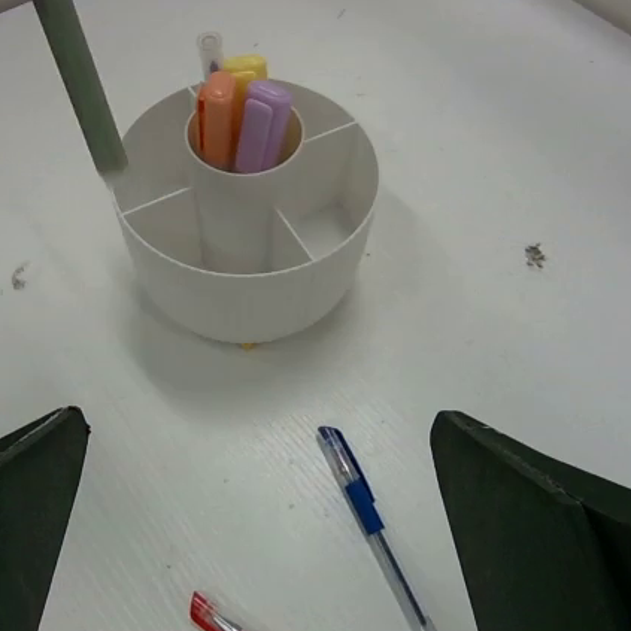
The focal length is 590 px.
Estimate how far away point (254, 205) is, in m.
0.302
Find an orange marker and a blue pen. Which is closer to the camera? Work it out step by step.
Orange marker: at (215, 100), depth ≈ 27.3 cm
Blue pen: at (337, 451), depth ≈ 33.2 cm
Comparison: 27.3 < 33.2
Answer: orange marker
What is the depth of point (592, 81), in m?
0.489
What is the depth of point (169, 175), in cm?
36.5
